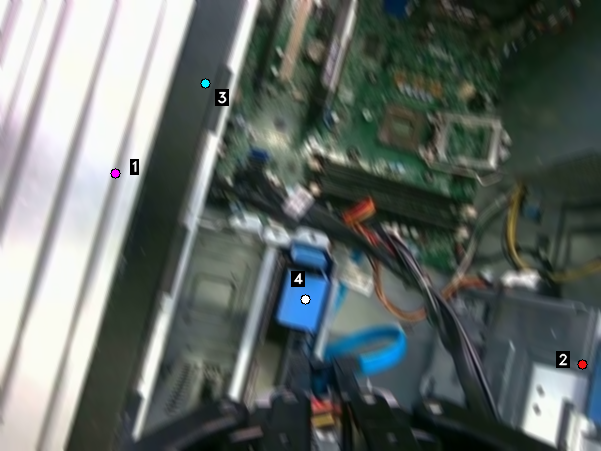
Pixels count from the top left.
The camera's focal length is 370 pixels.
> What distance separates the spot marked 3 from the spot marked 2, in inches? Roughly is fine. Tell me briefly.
Around 10 inches, point to point.
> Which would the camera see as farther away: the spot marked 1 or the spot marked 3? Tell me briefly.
The spot marked 1 is farther.
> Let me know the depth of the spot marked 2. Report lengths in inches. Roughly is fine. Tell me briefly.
8 inches.
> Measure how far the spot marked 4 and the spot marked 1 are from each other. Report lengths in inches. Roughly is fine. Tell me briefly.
Straight line: 9 inches.
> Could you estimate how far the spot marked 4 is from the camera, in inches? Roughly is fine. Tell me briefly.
Approximately 7 inches.
